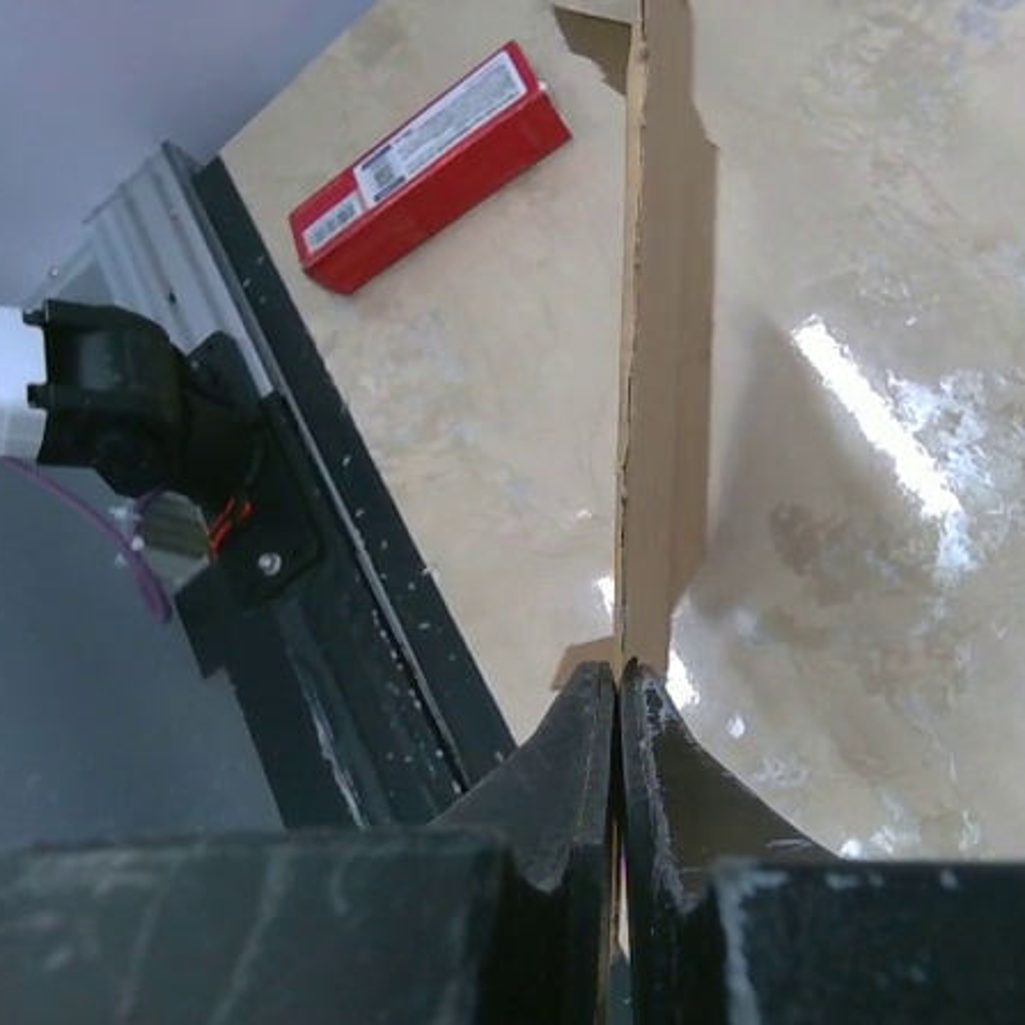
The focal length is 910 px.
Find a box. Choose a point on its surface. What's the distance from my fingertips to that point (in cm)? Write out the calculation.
Where the fingertips would meet: at (619, 673), depth ≈ 14.9 cm
Box: at (489, 127), depth ≈ 52.7 cm
Ahead = object depth − fingertip depth = 52.7 − 14.9 = 37.8 cm
Right of the fingertips ≈ -8.0 cm
Down from the fingertips ≈ -27.5 cm
Straight-line distance = √(ahead² + right² + down²) = √(37.8² + (-8.0)² + (-27.5)²) = 47.4 cm
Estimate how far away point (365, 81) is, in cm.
63.5
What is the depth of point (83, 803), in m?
0.585
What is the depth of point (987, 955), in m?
0.031
